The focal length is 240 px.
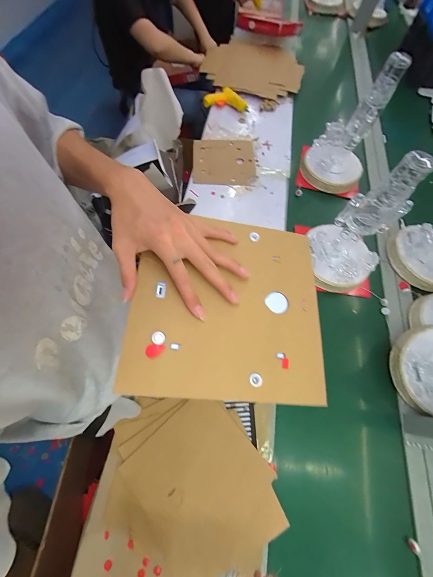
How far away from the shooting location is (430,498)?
50.7cm

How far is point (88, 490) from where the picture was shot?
0.844 metres

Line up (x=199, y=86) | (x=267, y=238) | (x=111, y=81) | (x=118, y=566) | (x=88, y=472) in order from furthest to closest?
(x=111, y=81), (x=199, y=86), (x=88, y=472), (x=118, y=566), (x=267, y=238)

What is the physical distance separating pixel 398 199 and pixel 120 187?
0.526 m

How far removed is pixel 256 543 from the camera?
43.8 cm

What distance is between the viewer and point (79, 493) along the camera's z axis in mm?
830

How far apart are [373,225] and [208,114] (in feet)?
2.836

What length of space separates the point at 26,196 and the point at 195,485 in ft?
1.871

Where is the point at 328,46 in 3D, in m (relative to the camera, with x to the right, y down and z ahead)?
(0.868, -1.886, 1.842)

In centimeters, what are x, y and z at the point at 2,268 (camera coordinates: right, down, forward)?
(-15.1, -1.4, 16.7)

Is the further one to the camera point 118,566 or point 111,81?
point 111,81

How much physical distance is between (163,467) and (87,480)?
591 millimetres

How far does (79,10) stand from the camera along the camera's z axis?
1.102 meters

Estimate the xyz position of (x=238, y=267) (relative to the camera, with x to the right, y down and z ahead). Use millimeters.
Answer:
(25, -25, 276)

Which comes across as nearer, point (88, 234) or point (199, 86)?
point (88, 234)

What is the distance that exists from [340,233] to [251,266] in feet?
1.535

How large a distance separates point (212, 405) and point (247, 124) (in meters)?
1.057

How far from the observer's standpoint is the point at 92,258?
11.70 inches

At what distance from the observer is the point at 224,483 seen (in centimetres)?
48.6

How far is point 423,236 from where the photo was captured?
0.641 m

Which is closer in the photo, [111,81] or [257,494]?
[257,494]

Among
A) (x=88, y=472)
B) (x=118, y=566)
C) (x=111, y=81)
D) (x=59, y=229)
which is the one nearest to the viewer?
(x=59, y=229)

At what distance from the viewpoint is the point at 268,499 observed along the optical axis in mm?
467
